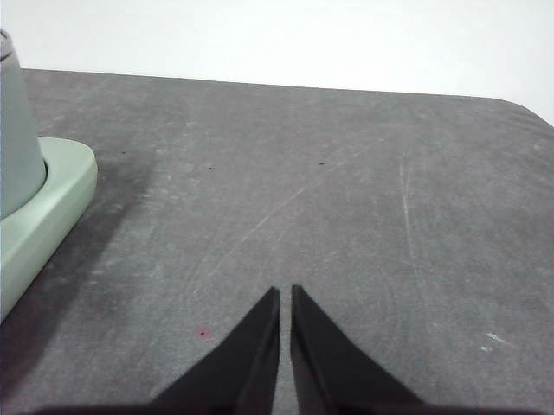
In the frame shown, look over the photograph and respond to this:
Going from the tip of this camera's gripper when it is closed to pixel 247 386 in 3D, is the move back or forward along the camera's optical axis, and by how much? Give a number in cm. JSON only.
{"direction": "back", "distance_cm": 5.2}

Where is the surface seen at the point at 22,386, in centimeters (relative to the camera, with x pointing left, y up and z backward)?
(14.1, -9.7, -20.9)

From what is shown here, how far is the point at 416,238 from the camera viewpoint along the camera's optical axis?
1.119 feet

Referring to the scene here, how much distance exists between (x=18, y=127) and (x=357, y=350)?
25.3 cm

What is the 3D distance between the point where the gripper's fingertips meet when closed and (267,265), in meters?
0.18

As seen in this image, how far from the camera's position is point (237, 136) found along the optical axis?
492 mm

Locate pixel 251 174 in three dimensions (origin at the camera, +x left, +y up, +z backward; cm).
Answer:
(3.5, 3.4, -41.6)

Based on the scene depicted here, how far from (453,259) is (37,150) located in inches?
12.72

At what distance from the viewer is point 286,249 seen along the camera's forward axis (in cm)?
31.8

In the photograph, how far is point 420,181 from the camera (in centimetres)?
42.7

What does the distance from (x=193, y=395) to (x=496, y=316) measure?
0.27 m

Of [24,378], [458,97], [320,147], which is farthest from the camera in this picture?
[458,97]

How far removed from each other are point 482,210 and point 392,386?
0.36 m

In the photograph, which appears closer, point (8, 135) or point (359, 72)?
point (8, 135)

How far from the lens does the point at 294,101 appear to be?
61.6cm

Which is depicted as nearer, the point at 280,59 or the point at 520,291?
the point at 520,291

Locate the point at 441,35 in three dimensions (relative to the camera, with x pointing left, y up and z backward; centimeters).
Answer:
(-25.2, 27.5, -62.9)

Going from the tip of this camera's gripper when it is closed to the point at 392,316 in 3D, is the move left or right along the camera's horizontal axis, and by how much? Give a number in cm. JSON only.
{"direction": "right", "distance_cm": 7.3}

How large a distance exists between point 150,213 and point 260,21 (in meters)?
0.42

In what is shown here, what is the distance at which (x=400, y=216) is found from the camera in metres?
0.37

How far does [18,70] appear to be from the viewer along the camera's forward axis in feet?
0.80

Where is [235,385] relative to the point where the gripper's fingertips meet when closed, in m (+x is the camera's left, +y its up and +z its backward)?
(0.010, -0.003, 0.052)

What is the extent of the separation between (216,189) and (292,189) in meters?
0.07

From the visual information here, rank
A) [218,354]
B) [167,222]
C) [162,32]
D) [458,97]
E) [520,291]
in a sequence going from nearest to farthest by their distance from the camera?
[218,354], [520,291], [167,222], [162,32], [458,97]

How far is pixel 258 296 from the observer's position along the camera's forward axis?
27.4 cm

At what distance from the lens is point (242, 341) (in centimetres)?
8.7
